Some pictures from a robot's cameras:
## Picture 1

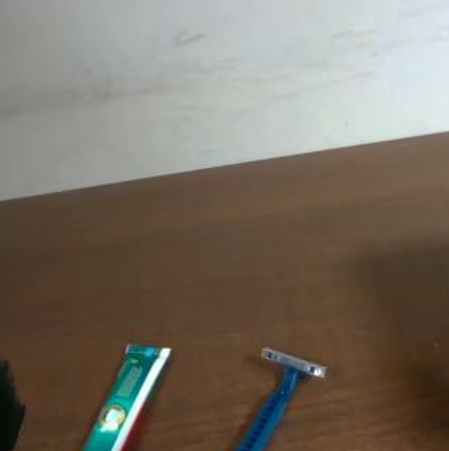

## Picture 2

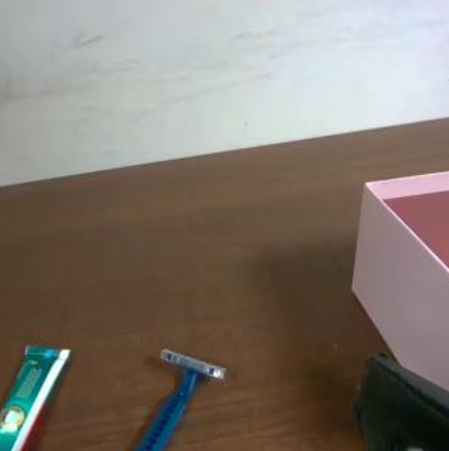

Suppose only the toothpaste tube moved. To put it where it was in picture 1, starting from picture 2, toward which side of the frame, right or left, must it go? right
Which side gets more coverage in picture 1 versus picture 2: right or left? left
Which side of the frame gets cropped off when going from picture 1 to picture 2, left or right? left
